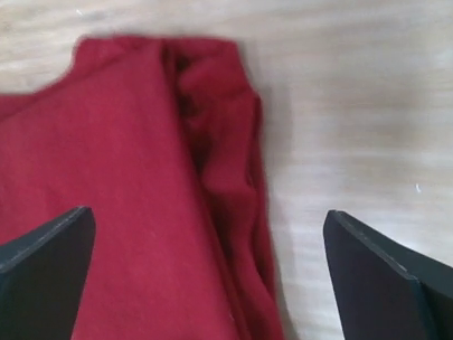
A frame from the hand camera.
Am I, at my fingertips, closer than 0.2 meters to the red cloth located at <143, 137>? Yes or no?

yes

